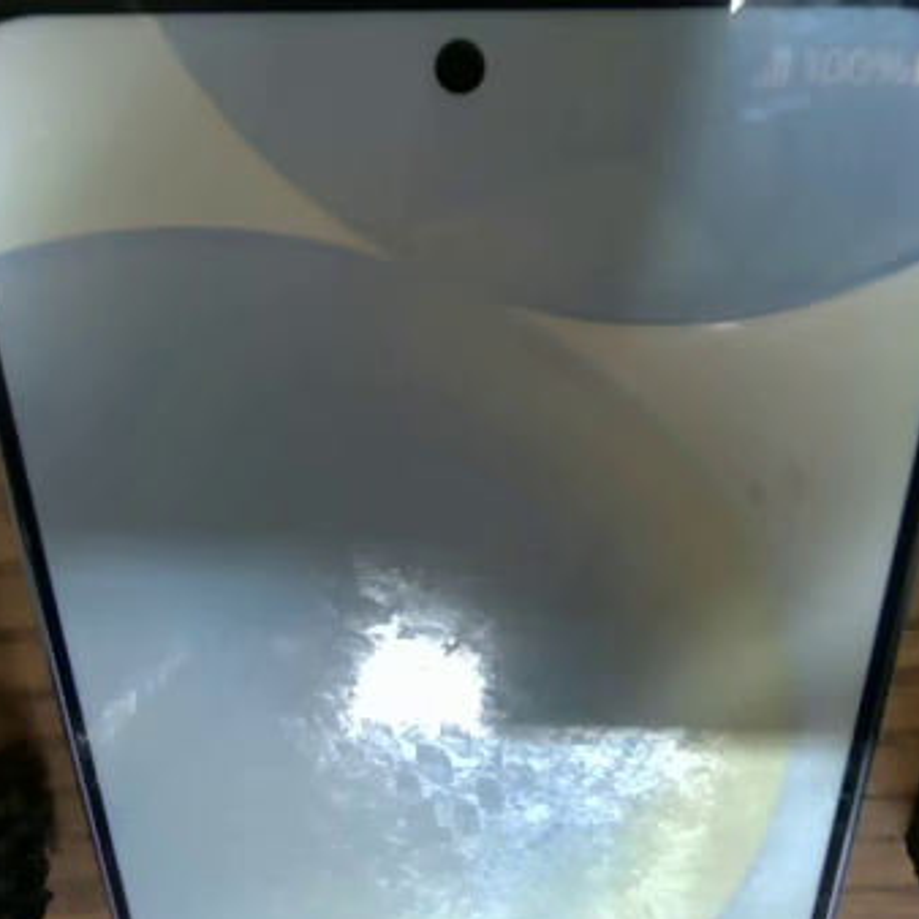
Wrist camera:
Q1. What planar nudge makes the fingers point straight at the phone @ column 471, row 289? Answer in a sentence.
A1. The move is 0.2 cm to the right and 5.5 cm up.

